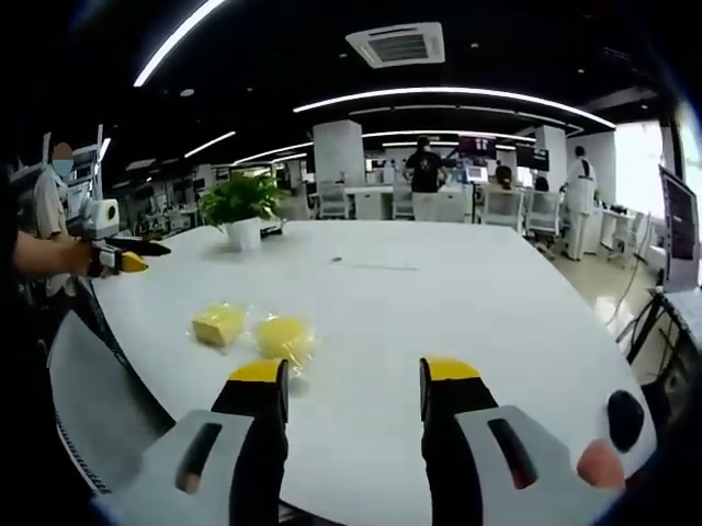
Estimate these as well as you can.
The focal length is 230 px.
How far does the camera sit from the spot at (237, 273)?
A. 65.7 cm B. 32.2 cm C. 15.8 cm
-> A
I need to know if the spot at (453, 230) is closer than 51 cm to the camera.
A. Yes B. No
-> B
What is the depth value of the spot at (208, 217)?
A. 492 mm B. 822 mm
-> B
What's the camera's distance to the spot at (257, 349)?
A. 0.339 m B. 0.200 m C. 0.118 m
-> A
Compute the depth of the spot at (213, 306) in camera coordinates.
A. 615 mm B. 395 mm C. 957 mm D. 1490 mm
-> B
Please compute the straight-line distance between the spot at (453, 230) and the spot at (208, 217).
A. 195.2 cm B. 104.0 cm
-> B
